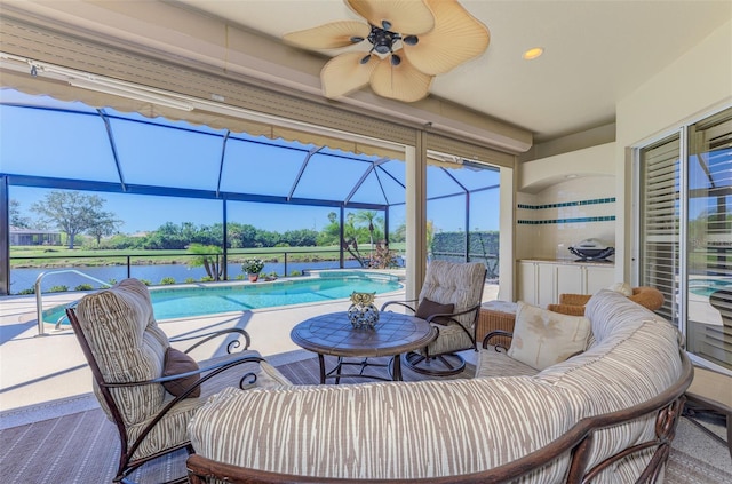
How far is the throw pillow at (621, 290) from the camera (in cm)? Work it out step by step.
Opposite edges: (611, 285), (632, 294)
Physical size ~ 16.7 cm
Size in the image = sqrt((632 - 611)**2 + (294 - 285)**2) = 23 px
Focal length ~ 310 px
Distance from the camera = focal length * physical size / size in the image = 310 * 16.7 / 23 = 225.1 cm
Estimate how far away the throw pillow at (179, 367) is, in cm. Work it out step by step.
Opposite edges: (175, 348), (175, 396)
Physical size ~ 24.7 cm
Size in the image = 396 - 348 = 48 px
Distance from the camera = focal length * physical size / size in the image = 310 * 24.7 / 48 = 159.5 cm
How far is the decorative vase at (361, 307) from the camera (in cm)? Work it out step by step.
Opposite edges: (362, 292), (362, 328)
Physical size ~ 27.0 cm
Size in the image = 328 - 292 = 36 px
Distance from the camera = focal length * physical size / size in the image = 310 * 27.0 / 36 = 232.5 cm
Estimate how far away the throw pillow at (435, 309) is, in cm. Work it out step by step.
Opposite edges: (415, 311), (453, 320)
Physical size ~ 36.8 cm
Size in the image = sqrt((453 - 415)**2 + (320 - 311)**2) = 39 px
Distance from the camera = focal length * physical size / size in the image = 310 * 36.8 / 39 = 292.5 cm
